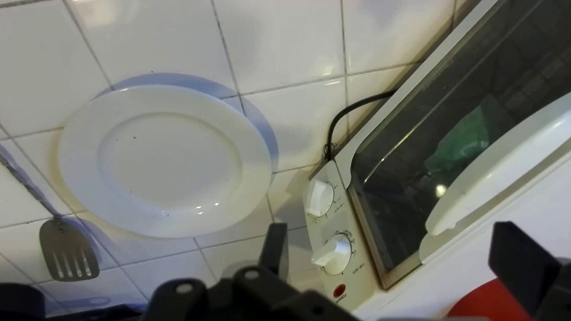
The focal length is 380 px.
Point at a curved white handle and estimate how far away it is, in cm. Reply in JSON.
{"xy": [545, 130], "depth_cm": 22.2}
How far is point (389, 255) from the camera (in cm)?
33.7
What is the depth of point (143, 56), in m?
0.34
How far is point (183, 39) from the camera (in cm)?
33.6
